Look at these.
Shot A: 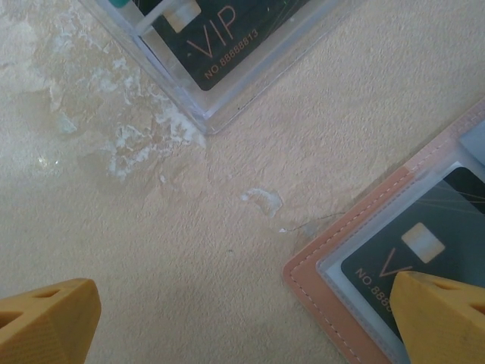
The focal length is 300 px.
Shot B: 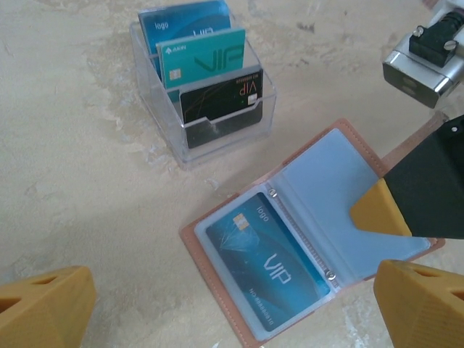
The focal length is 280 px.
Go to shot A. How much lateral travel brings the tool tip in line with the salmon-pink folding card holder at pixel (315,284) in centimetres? It's 2.6 cm right.
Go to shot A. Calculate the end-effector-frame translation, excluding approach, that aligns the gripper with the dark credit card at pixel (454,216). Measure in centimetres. About 7.1 cm right and 1.8 cm up.
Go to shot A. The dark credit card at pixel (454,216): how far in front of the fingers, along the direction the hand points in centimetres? About 1.4 cm, forward only.
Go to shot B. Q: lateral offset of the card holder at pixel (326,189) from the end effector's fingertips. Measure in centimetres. 6.7 cm right, roughly.
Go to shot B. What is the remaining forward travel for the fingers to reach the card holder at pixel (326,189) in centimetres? About 10.6 cm.
